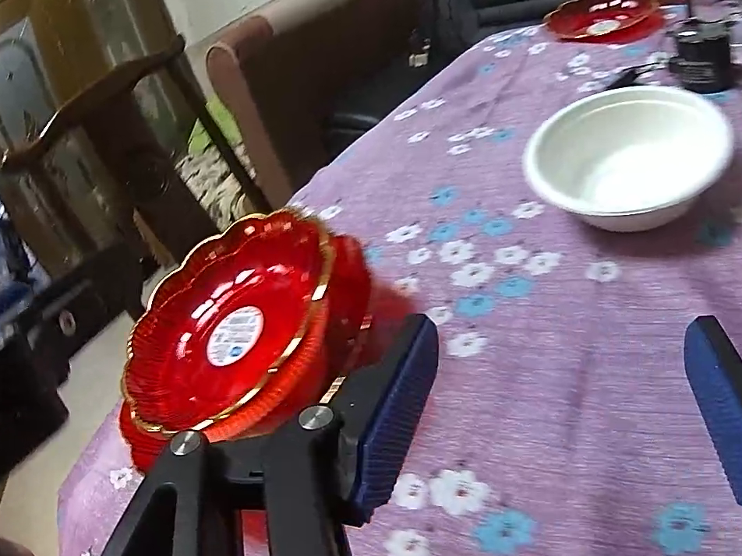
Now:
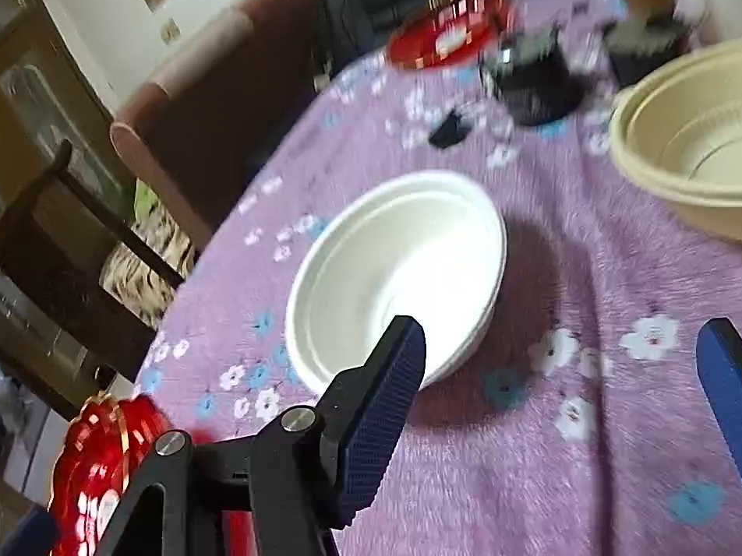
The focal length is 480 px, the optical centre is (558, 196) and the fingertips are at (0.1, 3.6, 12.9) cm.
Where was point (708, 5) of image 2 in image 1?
out of view
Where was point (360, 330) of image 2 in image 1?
[578, 191]
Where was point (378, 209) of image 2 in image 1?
[606, 105]
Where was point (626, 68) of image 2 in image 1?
out of view
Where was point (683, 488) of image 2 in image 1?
out of view
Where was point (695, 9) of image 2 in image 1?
out of view
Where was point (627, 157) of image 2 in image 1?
out of view
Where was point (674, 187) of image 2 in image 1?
out of view
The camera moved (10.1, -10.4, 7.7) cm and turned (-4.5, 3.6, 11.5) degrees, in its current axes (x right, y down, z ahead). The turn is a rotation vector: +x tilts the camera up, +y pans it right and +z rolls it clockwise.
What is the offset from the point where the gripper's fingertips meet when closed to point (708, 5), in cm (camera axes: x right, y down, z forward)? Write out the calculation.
Match in image 1: out of view, so can't triangulate
Estimated depth ≈ 28.4 cm
Right of the camera ≈ 9.8 cm
Down from the camera ≈ -12.5 cm
Offset = (right, down, depth) − fingertips = (9.8, -12.5, 28.4) − (0.1, 3.6, 12.9) = (9.7, -16.1, 15.5) cm
Between the fingers? no
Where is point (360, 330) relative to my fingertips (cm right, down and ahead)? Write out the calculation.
Match in image 1: (578, 191)
Lens distortion: too large to triangulate
Estimated depth ≈ 24.7 cm
Right of the camera ≈ -11.2 cm
Down from the camera ≈ 7.5 cm
Offset = (right, down, depth) − fingertips = (-11.2, 7.5, 24.7) − (0.1, 3.6, 12.9) = (-11.3, 3.9, 11.8) cm
Between the fingers? no
